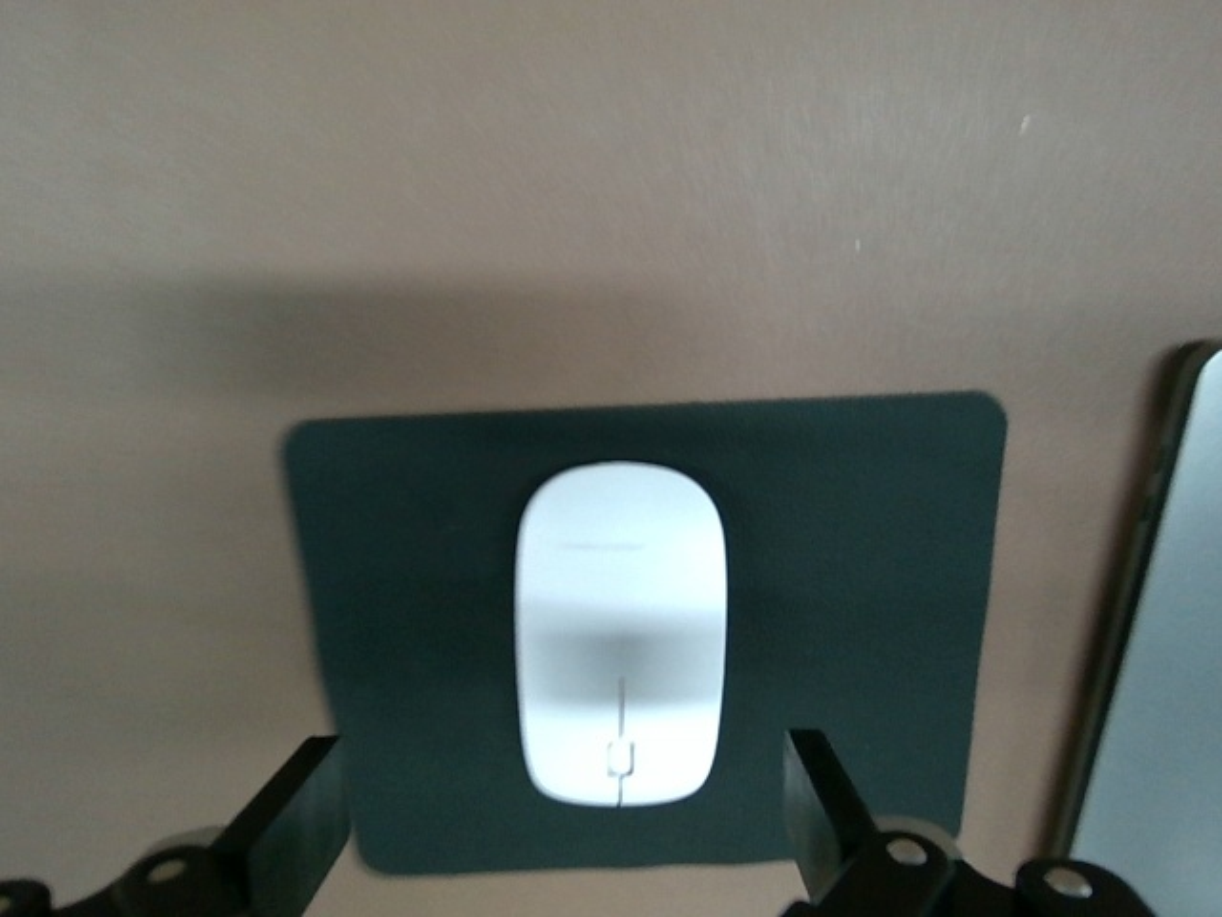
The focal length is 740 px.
dist the white mouse near (619, 633) to the black square mat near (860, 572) (cm) = 7.4
the white mouse span across (cm) = 6.1
the black square mat range from camera (cm) = 22.1
range to the white mouse (cm) = 21.2
